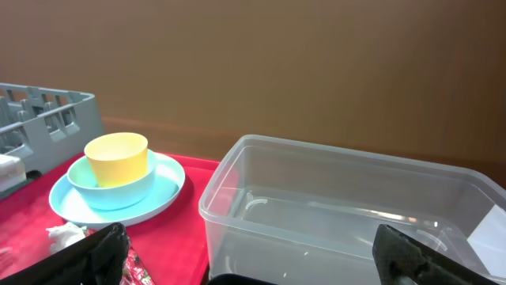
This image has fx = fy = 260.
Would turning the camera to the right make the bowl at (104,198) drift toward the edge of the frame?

Yes.

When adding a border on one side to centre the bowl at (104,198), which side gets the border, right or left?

Left.

